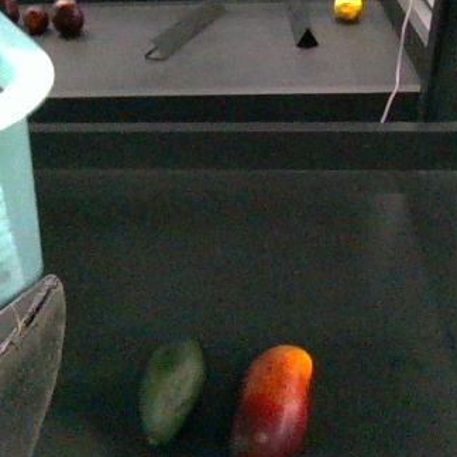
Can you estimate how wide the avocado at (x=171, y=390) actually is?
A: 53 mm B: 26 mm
A
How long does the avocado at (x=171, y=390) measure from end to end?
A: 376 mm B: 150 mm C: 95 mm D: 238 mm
C
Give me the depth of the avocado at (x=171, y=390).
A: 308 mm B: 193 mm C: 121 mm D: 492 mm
D
